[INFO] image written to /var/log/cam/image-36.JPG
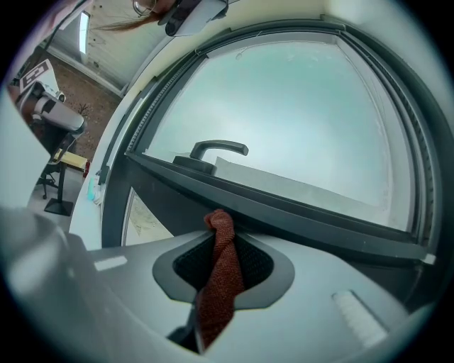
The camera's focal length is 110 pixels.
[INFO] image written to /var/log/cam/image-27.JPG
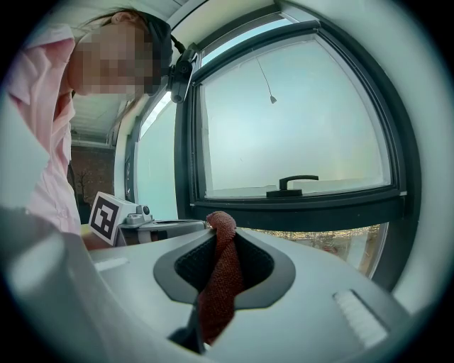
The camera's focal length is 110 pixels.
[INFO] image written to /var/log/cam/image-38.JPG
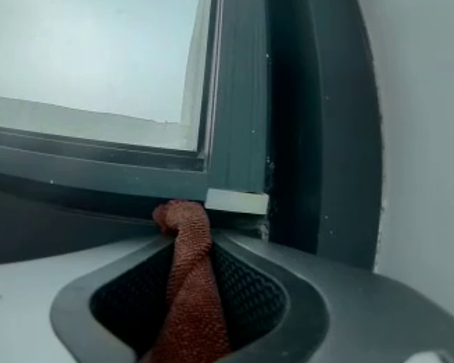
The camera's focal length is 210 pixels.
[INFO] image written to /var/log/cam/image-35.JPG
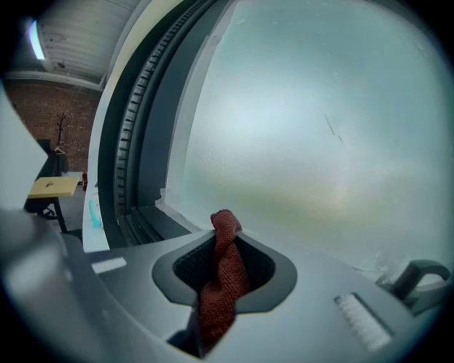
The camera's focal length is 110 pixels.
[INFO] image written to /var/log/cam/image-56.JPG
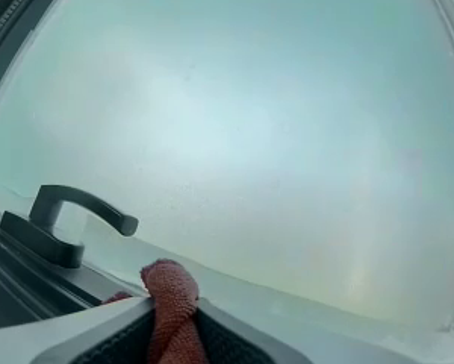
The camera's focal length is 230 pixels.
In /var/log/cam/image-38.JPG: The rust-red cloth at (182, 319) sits 95 millimetres from the camera.
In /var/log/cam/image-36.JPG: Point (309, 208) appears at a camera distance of 84 millimetres.
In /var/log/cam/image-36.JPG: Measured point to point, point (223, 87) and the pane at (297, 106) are 259 millimetres apart.
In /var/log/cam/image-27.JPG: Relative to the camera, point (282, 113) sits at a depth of 355 millimetres.
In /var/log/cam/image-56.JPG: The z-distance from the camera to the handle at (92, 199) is 145 millimetres.
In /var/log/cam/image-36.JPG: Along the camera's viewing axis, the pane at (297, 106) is 175 millimetres out.
